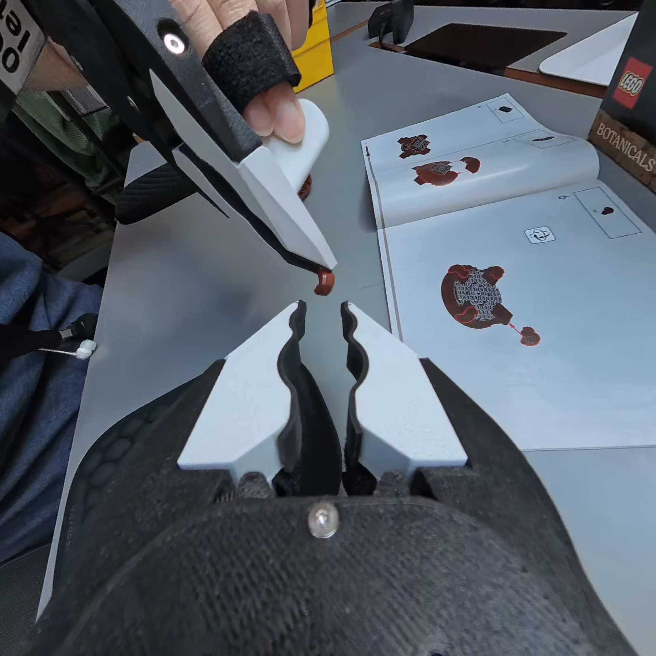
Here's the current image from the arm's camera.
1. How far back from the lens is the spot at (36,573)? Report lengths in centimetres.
That's 27.0 centimetres.
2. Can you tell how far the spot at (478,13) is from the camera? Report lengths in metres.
Roughly 0.499 metres from the viewpoint.
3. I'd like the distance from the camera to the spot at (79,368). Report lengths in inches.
It's 11.6 inches away.
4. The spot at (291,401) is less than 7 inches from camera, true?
Yes
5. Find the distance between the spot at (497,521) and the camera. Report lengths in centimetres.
The depth is 5.3 centimetres.
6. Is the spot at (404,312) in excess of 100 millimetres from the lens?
Yes
